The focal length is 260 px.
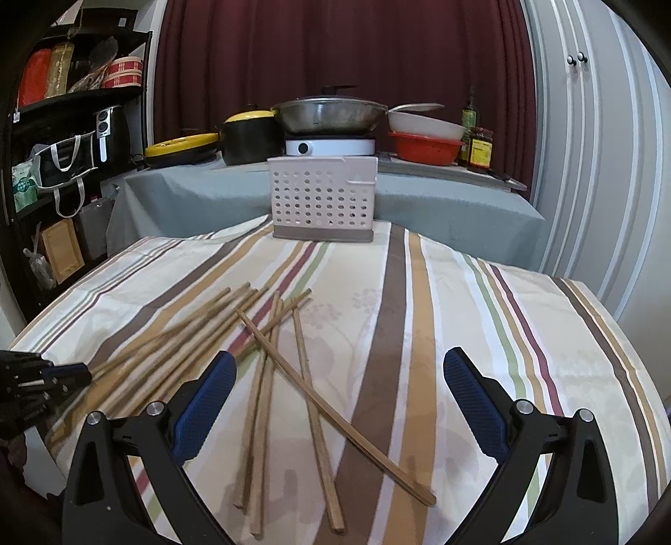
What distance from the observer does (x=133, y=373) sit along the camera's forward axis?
18.4 centimetres

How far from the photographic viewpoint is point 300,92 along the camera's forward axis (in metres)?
0.89

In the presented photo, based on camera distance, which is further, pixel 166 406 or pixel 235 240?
pixel 235 240

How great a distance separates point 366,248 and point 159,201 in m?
0.71

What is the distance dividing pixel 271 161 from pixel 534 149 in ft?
2.94

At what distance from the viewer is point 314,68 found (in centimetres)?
81.4

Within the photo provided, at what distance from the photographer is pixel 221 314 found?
0.27 m

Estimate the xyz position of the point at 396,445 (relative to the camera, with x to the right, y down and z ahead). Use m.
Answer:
(0.040, 0.114, 0.151)

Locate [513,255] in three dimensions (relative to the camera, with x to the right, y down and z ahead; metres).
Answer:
(0.413, -0.063, 0.501)

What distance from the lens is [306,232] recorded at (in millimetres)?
454

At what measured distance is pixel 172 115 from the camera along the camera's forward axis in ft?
2.97

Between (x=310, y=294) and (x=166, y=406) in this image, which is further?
(x=310, y=294)

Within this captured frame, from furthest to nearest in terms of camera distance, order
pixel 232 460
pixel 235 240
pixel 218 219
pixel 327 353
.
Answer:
pixel 218 219
pixel 235 240
pixel 327 353
pixel 232 460

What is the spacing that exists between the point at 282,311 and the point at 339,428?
145 millimetres

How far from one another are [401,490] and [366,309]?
19.9 cm

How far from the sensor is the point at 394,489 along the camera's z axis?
4.81 inches

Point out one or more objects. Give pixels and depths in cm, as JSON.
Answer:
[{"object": "chopsticks", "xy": [269, 369], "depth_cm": 20.8}, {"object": "yellow-lidded pot", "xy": [250, 136], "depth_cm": 64.6}, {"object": "grey-covered table", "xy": [420, 201], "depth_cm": 51.2}, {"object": "holder", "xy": [323, 201], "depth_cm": 41.8}, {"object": "cooker", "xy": [329, 113], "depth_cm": 51.7}]

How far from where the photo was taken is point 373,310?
28.7 cm
